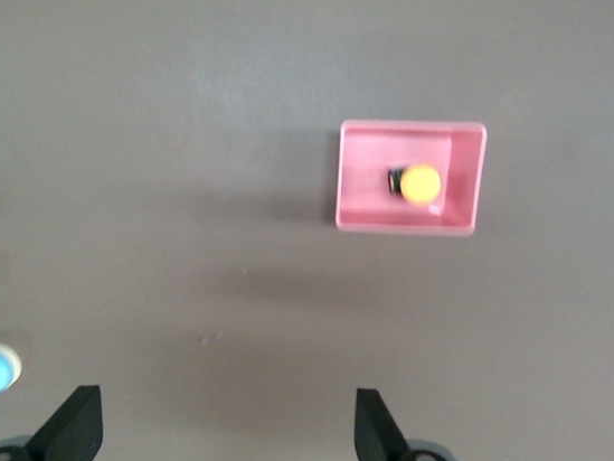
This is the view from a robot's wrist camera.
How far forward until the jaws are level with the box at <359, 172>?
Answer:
360 millimetres
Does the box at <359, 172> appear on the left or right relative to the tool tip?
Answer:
Right
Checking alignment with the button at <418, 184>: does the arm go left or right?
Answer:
Right
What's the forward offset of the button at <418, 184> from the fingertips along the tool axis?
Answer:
278 millimetres
